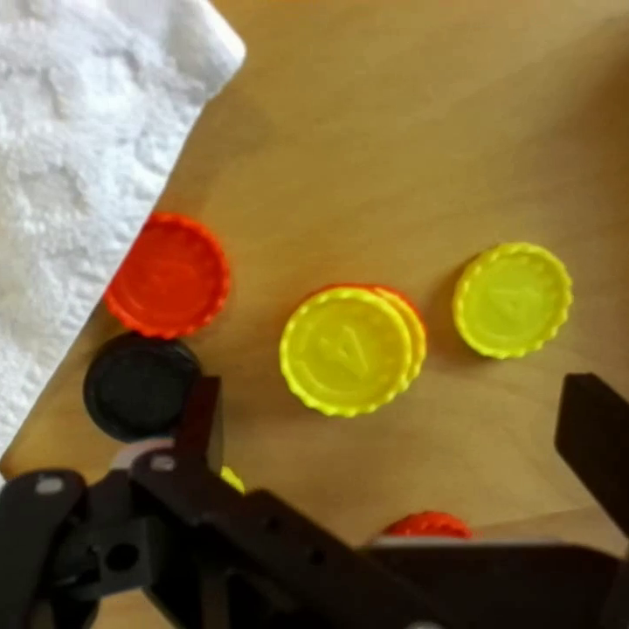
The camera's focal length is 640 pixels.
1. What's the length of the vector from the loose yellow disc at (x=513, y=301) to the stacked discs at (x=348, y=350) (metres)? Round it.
0.05m
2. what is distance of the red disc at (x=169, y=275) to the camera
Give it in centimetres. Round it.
16cm
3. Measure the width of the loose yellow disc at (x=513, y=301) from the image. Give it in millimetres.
33mm
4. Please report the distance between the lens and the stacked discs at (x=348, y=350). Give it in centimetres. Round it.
16cm
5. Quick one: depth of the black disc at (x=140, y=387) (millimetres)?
169mm
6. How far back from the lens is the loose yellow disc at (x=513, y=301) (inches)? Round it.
7in
